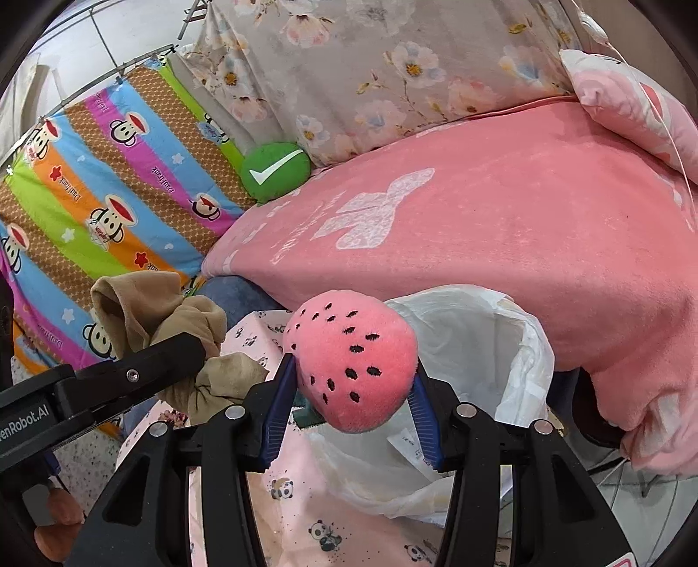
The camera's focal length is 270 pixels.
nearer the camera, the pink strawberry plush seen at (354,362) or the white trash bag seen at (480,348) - The pink strawberry plush.
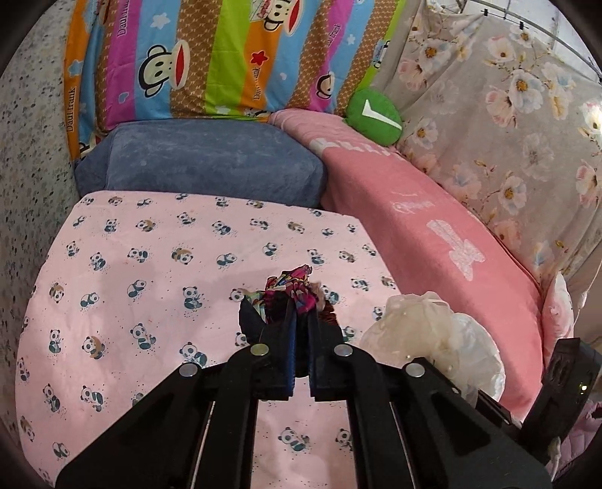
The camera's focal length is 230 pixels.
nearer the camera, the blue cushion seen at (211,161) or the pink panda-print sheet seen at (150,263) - The pink panda-print sheet.
